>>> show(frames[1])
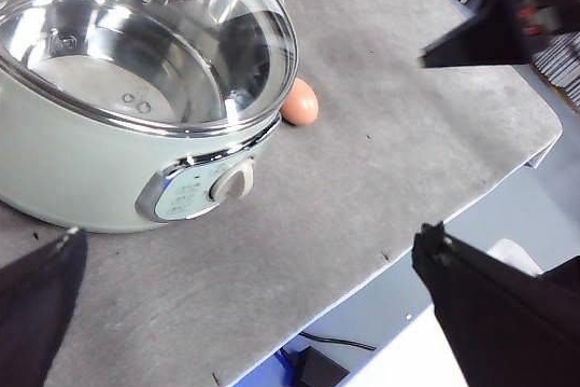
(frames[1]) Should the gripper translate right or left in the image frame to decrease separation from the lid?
left
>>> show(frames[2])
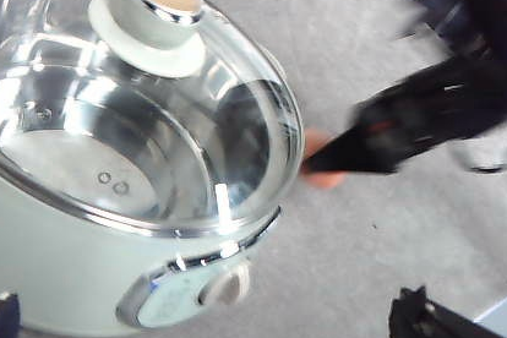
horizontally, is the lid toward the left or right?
left
